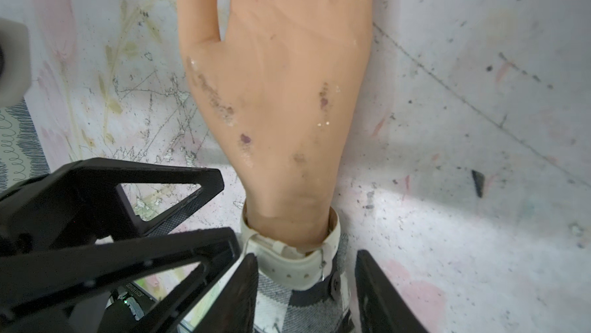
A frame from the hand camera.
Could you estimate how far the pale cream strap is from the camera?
9.5 cm

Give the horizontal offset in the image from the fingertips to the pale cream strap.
0.4 cm to the left

